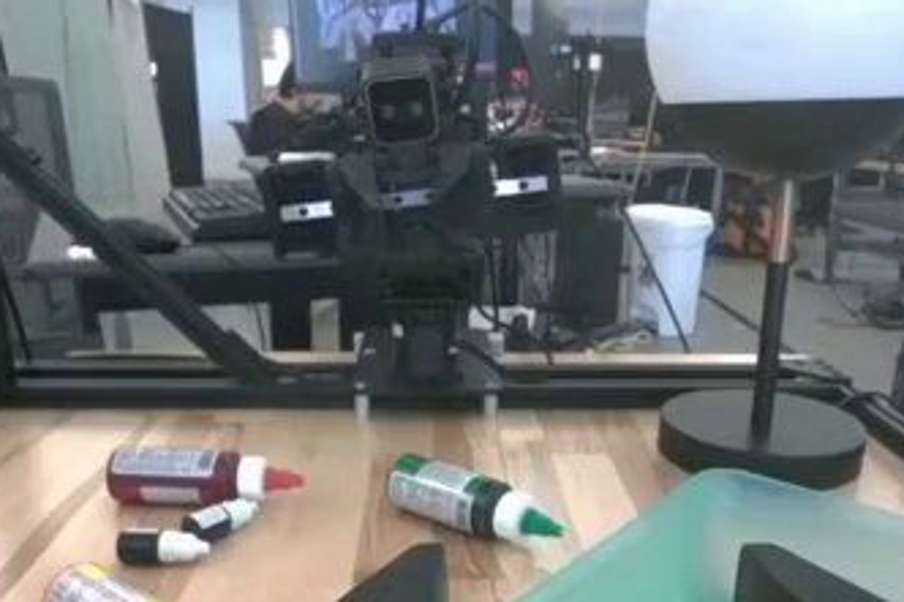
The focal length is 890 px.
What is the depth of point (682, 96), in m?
0.581
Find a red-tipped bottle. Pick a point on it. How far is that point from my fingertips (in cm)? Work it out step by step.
Where the fingertips would meet: pixel (594, 577), depth ≈ 10.9 cm
Red-tipped bottle: pixel (159, 475), depth ≈ 54.7 cm
Forward = object depth − fingertip depth = 54.7 − 10.9 = 43.8 cm
Right of the fingertips ≈ -22.7 cm
Down from the fingertips ≈ 1.2 cm
Total distance = √(forward² + right² + down²) = √(43.8² + (-22.7)² + 1.2²) = 49.3 cm
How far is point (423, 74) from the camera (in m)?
0.554
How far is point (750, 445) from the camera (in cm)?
61.8
